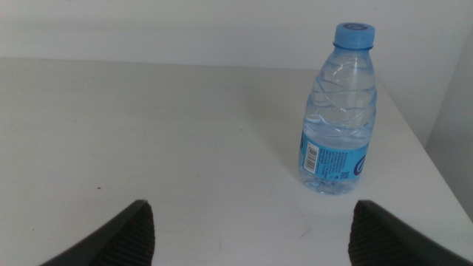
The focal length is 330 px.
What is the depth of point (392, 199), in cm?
34.1
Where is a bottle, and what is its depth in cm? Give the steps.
Pixel: (341, 107)
Edge pixels: (326, 193), (356, 23)
Size in pixels = √((356 - 326)² + (193 - 23)²) = 173 px
True size ≈ 16.3 cm
Distance = focal length · true size / size in pixels = 330 · 16.3 / 173 = 31.1 cm
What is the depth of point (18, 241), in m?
0.292
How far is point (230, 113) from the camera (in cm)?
48.5
